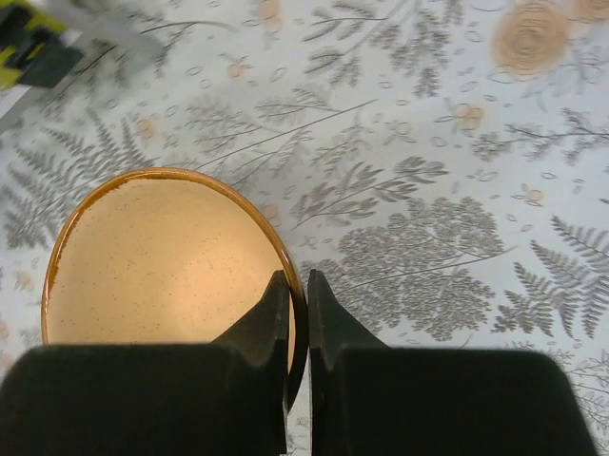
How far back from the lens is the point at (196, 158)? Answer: about 26.5 centimeters
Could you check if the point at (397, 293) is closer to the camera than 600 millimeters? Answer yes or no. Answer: yes
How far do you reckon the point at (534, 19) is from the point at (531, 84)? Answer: about 3.5 centimeters
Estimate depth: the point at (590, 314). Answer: about 25.1 centimeters
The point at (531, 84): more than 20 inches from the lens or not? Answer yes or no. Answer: no
